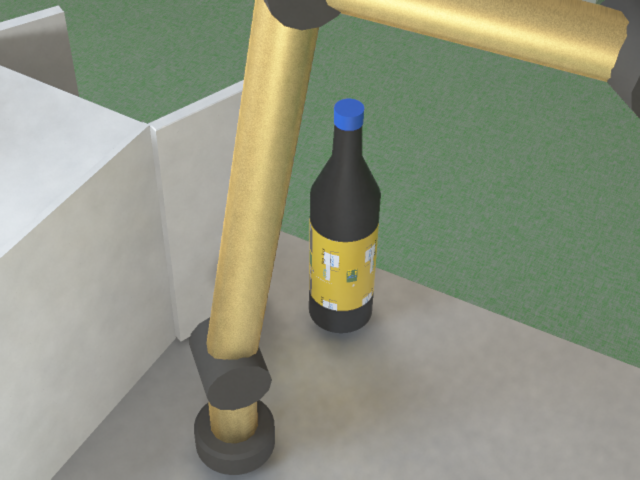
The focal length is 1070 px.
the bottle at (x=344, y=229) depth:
112 centimeters
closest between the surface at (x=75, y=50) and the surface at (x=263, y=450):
The surface at (x=263, y=450)
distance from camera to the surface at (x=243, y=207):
88 centimeters
